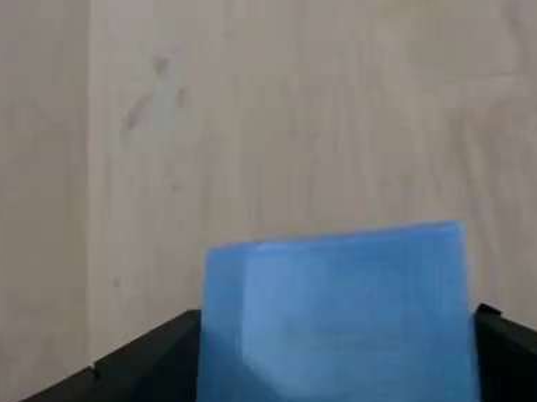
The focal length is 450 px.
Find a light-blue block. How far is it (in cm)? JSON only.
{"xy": [338, 376], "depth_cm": 8.8}
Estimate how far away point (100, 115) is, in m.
0.136
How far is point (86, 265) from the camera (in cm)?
12.3
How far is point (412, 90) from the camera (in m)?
0.138
